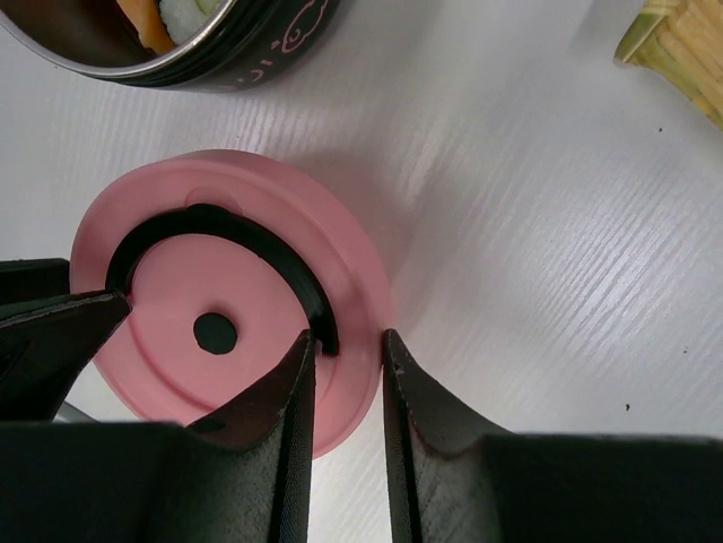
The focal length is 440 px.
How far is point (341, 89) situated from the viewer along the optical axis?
177 millimetres

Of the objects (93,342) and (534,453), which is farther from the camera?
(93,342)

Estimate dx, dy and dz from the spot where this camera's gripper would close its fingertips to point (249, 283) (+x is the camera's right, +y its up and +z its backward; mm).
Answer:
(-35, 17, -2)

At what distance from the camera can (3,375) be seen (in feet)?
0.410

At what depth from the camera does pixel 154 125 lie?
205 millimetres

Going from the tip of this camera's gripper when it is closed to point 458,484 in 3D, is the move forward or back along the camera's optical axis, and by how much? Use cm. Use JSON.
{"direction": "back", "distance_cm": 10.1}

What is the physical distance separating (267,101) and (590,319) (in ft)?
0.525

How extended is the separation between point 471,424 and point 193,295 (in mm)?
116

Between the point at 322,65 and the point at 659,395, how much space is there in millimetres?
189

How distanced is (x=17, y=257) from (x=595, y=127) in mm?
303

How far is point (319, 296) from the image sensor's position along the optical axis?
14.1cm

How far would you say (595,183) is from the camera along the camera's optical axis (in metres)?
0.161

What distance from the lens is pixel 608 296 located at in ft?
0.559

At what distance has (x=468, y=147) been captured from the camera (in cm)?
17.0

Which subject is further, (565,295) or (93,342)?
(565,295)

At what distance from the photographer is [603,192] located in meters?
0.161

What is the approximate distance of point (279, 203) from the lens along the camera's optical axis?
13.6cm

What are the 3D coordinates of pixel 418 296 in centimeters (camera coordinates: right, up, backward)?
(2.5, -0.9, -19.2)

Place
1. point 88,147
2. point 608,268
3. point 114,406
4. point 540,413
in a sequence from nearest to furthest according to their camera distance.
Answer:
point 608,268 → point 540,413 → point 88,147 → point 114,406

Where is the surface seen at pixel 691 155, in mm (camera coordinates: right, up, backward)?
(113, 41, -150)

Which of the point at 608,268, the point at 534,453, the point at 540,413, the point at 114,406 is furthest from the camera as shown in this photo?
the point at 114,406

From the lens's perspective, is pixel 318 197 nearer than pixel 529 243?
Yes

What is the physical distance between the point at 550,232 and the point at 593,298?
1.23 inches

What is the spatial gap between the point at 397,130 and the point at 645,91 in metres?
0.087

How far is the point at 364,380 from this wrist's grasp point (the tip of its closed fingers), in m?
0.016

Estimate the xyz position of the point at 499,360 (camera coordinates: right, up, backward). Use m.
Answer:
(0.060, -0.037, -0.190)

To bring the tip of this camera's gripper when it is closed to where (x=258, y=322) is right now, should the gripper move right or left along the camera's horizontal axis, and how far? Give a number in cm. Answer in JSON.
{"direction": "left", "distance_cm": 3.3}
